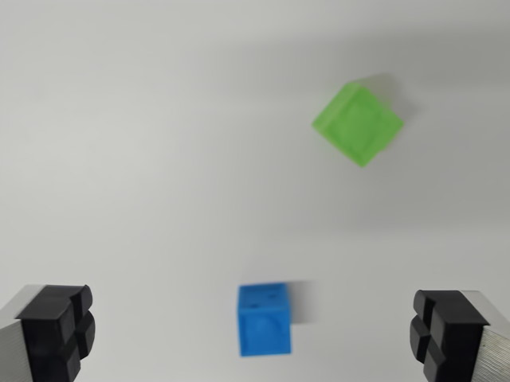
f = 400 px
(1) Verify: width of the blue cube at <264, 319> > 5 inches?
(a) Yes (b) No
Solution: (b) No
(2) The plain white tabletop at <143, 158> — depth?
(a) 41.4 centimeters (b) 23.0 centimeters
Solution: (a) 41.4 centimeters
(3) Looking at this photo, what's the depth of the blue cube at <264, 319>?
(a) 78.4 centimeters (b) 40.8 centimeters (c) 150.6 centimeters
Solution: (b) 40.8 centimeters
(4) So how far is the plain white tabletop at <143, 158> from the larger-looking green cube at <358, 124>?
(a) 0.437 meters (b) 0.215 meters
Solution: (b) 0.215 meters
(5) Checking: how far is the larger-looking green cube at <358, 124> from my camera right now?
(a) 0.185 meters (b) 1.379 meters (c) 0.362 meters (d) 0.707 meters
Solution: (c) 0.362 meters
